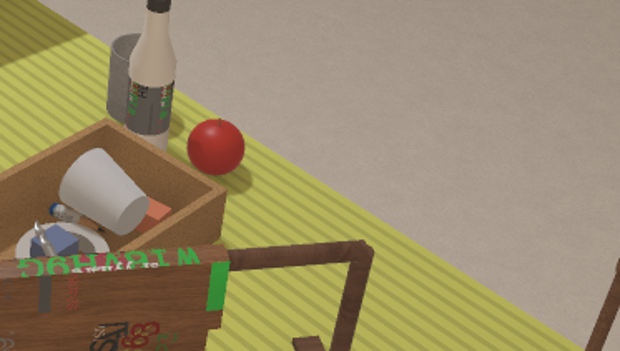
measured depth of the cup at [103, 192] - 1.3 meters
measured depth of the bottle at [152, 75] - 1.4 meters
measured depth of the surface at [5, 235] - 1.3 meters
measured depth of the surface at [231, 325] - 1.3 meters
measured depth of the surface at [167, 281] - 1.0 meters
measured depth of the surface at [128, 158] - 1.4 meters
3D distance between the surface at [128, 158] and the bottle at [152, 75] - 0.1 meters
